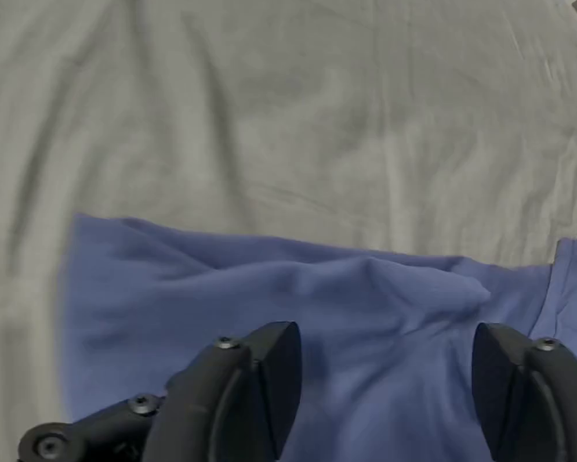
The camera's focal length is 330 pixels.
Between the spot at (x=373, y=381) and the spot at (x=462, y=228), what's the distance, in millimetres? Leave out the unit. 130
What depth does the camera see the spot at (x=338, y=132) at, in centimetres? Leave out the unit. 20.8
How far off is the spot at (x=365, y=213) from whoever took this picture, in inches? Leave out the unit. 7.9
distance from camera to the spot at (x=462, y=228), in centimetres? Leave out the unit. 22.3
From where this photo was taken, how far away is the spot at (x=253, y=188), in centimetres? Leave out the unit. 18.2
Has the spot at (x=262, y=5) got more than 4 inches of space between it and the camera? yes
